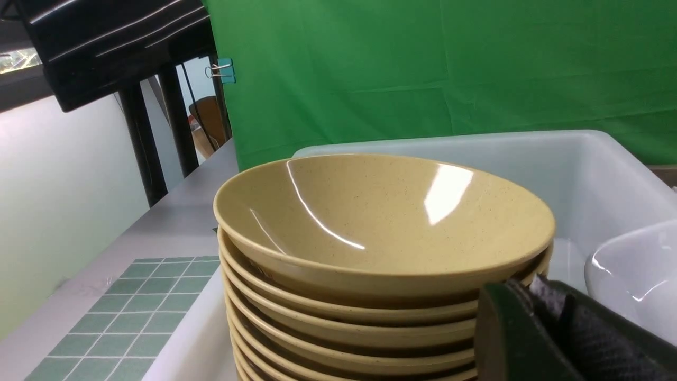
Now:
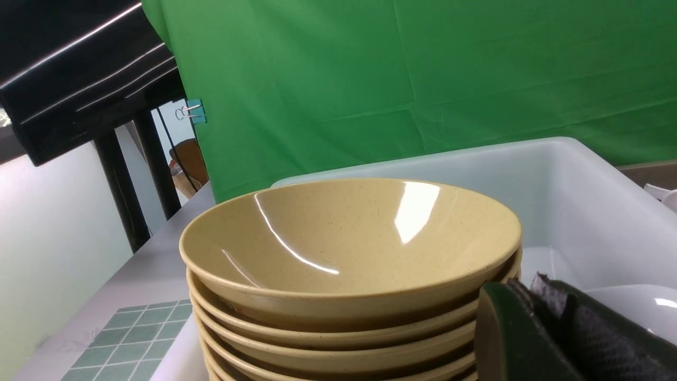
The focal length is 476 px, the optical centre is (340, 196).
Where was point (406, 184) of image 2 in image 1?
[440, 166]
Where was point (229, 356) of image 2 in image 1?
[254, 318]
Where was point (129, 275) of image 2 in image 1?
[146, 227]
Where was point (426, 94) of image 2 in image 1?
[460, 74]
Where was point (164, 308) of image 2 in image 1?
[180, 262]
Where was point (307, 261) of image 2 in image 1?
[331, 232]
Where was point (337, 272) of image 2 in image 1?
[360, 246]
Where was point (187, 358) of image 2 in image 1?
[211, 315]
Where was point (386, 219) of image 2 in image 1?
[414, 199]
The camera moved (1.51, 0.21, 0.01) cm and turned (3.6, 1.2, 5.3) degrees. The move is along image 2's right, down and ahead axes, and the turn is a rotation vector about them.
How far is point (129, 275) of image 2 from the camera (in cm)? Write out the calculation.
In image 1: (146, 227)
Lens distortion: small
With the camera's turn undone = (146, 227) rotated by (-3.6, -1.2, -5.3) degrees = (138, 276)
Shift in x = 138 − 129 = 9 px, too small to triangulate
Estimated depth ≈ 79.2 cm
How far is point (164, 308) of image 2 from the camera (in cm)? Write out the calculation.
In image 1: (180, 262)
Lens distortion: small
With the camera's turn undone = (180, 262) rotated by (-3.6, -1.2, -5.3) degrees = (175, 309)
Shift in x = 175 − 164 = 11 px
Pixels from centre = 175 − 340 = -165 px
Depth = (focal length × move right − pixels from centre × move ahead) / shift = (476 × 1.51 − (-165) × 0.01) / 11 = (718.76 − (-1.65)) / 11 = 720.41 / 11 = 65.5 cm
